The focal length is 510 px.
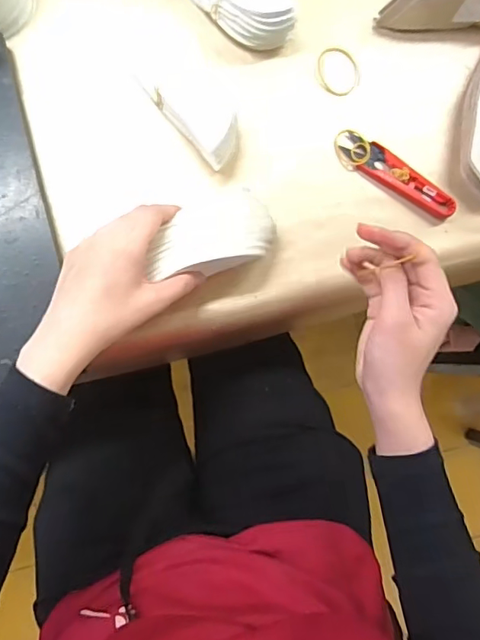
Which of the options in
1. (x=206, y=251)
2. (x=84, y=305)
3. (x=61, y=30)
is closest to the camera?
(x=84, y=305)

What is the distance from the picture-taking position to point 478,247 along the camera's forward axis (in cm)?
48.2

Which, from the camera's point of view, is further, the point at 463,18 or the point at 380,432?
the point at 463,18

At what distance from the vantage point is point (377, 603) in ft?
1.552

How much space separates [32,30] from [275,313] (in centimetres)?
34.1

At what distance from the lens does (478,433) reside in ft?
3.784

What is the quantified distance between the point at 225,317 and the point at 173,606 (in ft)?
0.799

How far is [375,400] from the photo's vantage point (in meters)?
0.411

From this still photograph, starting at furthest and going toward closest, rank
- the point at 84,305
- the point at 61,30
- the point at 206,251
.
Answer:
the point at 61,30 → the point at 206,251 → the point at 84,305

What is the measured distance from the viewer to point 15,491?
35.5 centimetres

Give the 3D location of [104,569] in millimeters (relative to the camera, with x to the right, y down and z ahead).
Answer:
(-128, 232, 487)

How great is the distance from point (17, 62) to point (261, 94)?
0.224 meters

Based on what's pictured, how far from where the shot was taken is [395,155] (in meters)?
0.467

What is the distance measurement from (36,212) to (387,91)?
0.342 m

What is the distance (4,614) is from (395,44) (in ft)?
2.969

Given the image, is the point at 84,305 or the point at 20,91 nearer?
the point at 84,305

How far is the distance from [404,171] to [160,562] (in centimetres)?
41.4

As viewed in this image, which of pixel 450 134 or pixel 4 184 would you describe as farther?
pixel 450 134

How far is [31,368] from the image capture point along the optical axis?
35.3cm

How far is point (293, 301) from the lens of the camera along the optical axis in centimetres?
46.4

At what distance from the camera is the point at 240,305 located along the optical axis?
0.455m

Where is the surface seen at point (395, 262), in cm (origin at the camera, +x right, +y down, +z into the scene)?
(11.8, -4.5, 40.1)

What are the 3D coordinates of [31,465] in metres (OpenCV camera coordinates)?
(-0.146, 0.101, 0.356)
